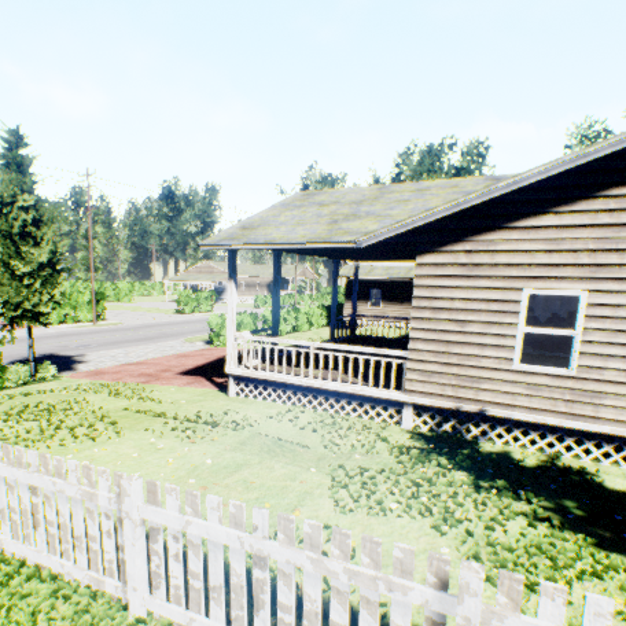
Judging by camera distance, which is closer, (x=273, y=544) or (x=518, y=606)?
(x=518, y=606)

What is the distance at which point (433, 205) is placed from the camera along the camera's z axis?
11.9m

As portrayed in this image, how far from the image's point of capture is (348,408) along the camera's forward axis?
35.7 feet

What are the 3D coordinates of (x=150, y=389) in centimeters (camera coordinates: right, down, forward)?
(-520, 244, 1331)

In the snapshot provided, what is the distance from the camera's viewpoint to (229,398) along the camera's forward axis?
39.5 feet

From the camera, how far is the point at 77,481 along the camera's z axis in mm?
3507

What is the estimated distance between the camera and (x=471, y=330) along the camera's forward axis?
9.58 meters

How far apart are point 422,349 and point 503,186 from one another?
138 inches

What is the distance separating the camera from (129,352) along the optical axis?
73.8ft

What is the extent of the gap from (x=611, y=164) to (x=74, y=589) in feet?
33.4

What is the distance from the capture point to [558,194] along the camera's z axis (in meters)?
8.92

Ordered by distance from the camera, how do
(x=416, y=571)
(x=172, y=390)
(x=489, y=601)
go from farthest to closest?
1. (x=172, y=390)
2. (x=416, y=571)
3. (x=489, y=601)

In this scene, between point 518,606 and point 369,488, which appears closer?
point 518,606

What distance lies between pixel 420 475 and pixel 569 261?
5280mm

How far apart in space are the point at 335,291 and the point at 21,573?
52.2 feet

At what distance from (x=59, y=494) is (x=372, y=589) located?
9.42 feet

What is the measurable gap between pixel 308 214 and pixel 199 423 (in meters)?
6.97

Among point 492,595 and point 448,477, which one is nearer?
point 492,595

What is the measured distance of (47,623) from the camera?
3.18 meters

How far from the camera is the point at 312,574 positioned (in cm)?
271

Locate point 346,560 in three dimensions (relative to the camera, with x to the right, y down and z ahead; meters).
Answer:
(0.21, 1.55, 2.62)

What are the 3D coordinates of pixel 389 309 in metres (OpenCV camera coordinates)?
(5.85, -0.09, 35.94)

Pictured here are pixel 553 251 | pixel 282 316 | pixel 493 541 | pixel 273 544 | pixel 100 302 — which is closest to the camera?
pixel 273 544
